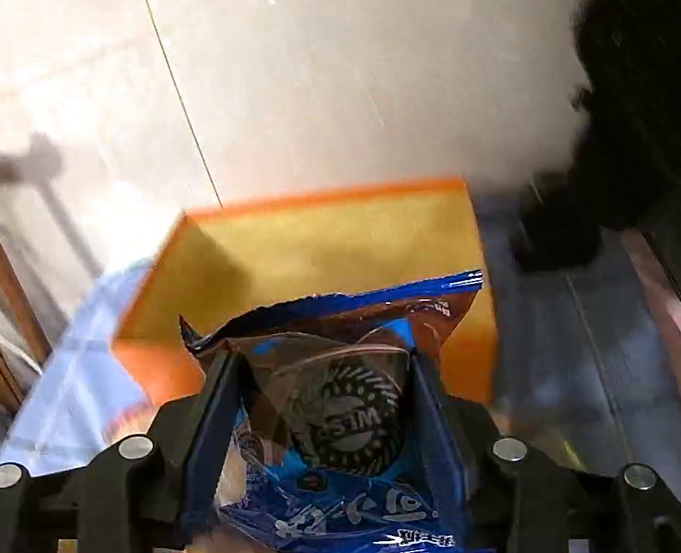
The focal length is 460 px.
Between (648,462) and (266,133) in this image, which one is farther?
(266,133)

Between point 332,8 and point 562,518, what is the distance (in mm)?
475

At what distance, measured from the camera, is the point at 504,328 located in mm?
445

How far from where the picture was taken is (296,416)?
111 mm

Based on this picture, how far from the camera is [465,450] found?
77mm

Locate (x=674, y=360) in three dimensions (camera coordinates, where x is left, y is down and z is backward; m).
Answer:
(-0.324, 0.088, -0.350)

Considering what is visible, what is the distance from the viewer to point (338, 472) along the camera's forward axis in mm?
108

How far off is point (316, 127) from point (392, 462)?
0.460m

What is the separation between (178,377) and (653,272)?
1.651ft

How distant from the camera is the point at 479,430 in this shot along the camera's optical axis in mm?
83

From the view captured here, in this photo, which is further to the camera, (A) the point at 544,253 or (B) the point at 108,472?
(A) the point at 544,253

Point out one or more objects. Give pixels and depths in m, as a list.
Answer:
- blue cookie packet (345, 453): 0.108 m

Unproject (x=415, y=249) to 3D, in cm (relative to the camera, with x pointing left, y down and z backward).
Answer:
(-8.8, -3.1, -52.9)

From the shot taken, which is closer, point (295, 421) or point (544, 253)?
point (295, 421)

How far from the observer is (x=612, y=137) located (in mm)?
378

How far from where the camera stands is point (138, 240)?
65.8 centimetres

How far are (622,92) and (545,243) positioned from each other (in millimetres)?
186

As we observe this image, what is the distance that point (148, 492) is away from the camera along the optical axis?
6.7 centimetres
